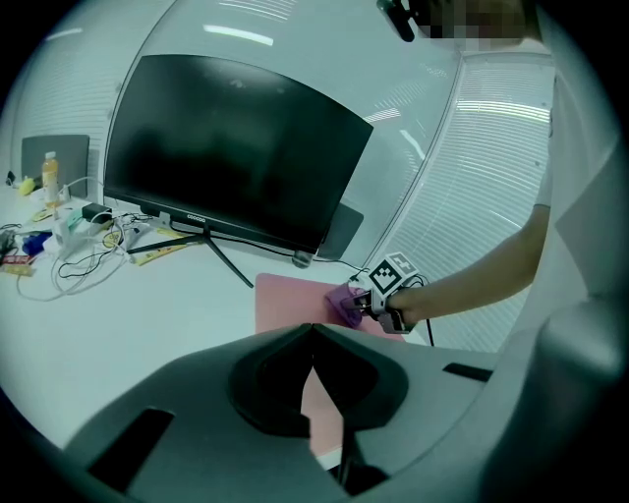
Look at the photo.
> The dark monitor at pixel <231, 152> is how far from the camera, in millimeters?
Approximately 245 mm
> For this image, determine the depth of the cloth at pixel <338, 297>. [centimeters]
Approximately 39.7 cm
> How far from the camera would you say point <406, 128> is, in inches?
Approximately 18.8 in
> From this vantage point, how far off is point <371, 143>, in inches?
Approximately 19.4 in
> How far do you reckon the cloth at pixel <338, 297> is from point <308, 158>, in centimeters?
Approximately 35.5 cm
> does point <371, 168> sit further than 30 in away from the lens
No
